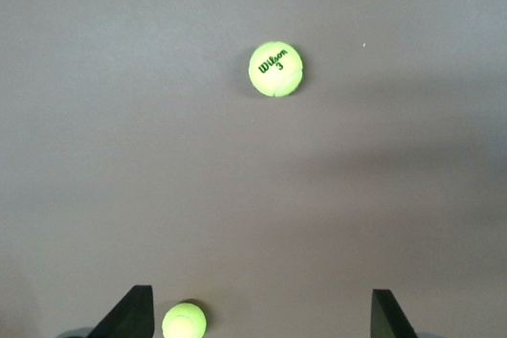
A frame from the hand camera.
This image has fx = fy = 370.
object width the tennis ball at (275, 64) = 7 cm
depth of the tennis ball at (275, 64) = 45 cm
